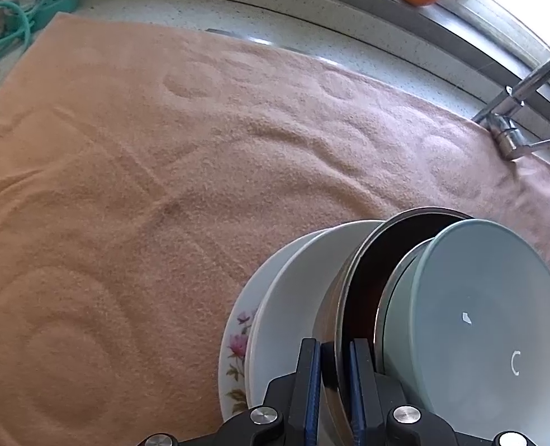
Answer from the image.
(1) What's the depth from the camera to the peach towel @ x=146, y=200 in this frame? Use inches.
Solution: approx. 8.9 inches
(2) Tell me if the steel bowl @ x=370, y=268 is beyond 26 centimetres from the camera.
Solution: no
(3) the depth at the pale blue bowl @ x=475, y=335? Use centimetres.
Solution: approx. 12.7 centimetres
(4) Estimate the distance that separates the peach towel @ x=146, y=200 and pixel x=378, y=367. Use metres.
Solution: approx. 0.184 metres
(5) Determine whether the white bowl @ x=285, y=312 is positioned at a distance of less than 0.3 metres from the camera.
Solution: yes
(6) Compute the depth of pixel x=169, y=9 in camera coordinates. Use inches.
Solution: approx. 15.3 inches
